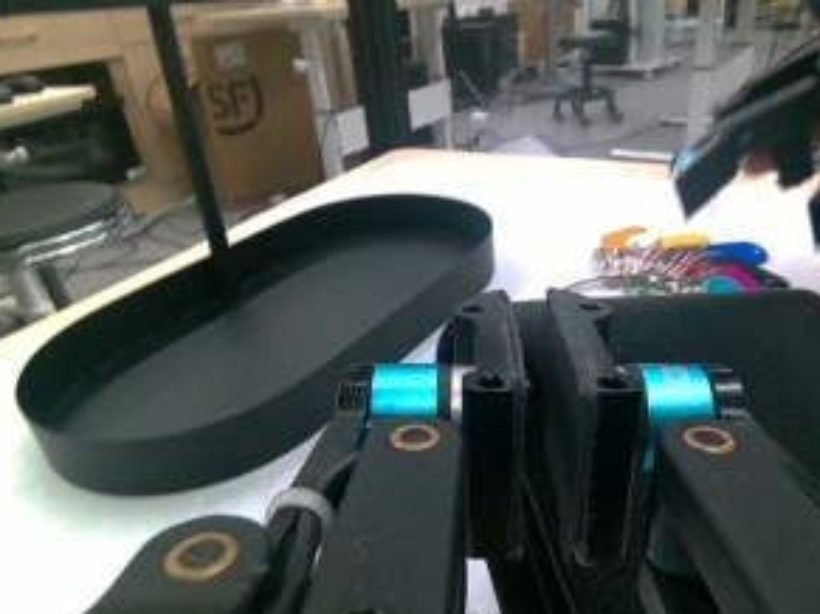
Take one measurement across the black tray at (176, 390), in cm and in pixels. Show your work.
Physical size ≈ 27.7 cm
Edge pixels: (46, 454), (492, 231)
Apparent size = √((492 - 46)² + (454 - 231)²) = 499 px
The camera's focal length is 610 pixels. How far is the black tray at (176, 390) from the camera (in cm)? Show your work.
Depth = focal length × physical size / apparent size = 610 × 27.7 / 499 = 33.9 cm
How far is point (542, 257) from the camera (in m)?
0.421
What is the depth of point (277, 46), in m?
2.431
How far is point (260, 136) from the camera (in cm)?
252.0
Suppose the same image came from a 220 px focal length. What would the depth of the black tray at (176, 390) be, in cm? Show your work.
Depth = focal length × physical size / apparent size = 220 × 27.7 / 499 = 12.2 cm
